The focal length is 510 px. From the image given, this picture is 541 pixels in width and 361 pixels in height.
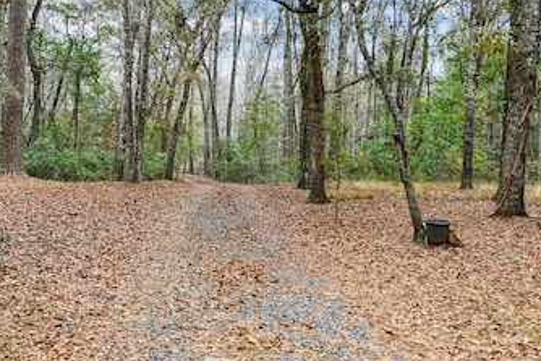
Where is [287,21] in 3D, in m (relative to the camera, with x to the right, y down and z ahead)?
(0.62, -5.97, 18.98)

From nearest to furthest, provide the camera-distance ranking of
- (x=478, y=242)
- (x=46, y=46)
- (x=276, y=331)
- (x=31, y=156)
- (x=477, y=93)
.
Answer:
(x=276, y=331)
(x=478, y=242)
(x=477, y=93)
(x=31, y=156)
(x=46, y=46)

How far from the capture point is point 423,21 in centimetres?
848

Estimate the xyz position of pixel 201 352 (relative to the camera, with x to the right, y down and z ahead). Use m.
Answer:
(-0.56, 1.39, 4.21)

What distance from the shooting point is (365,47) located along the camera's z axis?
7.99m

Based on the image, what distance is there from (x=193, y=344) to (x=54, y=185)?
9.93 m

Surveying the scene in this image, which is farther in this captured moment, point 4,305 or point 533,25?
point 533,25

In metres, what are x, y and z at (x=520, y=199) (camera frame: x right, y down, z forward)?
(4.63, 0.35, 9.69)

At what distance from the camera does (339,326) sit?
15.6 ft

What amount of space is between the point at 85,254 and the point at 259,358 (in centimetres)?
367

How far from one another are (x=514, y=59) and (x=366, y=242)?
518 cm

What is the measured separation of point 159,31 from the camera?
20590 millimetres

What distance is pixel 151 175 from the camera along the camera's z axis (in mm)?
21422

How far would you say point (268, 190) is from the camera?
16113 mm

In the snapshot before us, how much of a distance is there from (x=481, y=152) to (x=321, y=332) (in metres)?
18.2

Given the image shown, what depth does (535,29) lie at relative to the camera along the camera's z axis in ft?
30.3

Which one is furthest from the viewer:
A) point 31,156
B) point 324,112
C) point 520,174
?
point 31,156

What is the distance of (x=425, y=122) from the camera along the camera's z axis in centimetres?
1989

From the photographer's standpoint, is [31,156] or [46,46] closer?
[31,156]

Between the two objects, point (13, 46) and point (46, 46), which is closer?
point (13, 46)

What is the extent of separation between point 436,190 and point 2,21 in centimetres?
1584

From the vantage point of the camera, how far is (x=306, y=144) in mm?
17120

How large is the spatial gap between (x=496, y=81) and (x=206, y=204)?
502 inches
